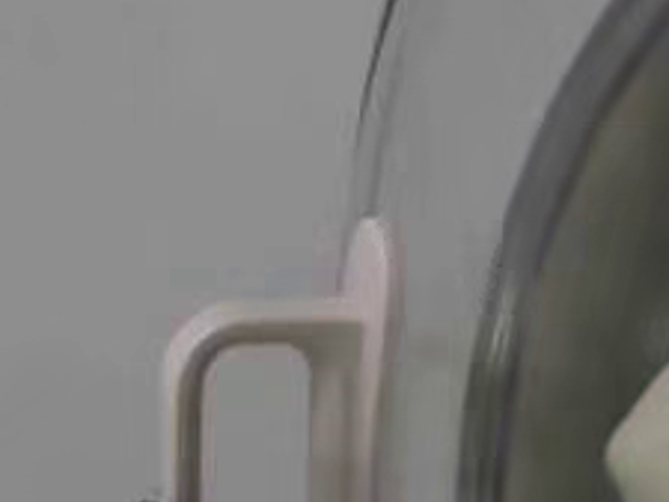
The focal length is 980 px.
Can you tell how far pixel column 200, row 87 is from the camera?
500 mm
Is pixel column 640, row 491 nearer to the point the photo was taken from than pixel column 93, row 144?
yep
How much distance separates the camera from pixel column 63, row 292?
488 mm
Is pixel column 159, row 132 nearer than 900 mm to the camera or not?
yep
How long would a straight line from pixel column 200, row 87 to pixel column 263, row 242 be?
85 mm
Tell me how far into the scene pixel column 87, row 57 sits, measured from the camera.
487 mm
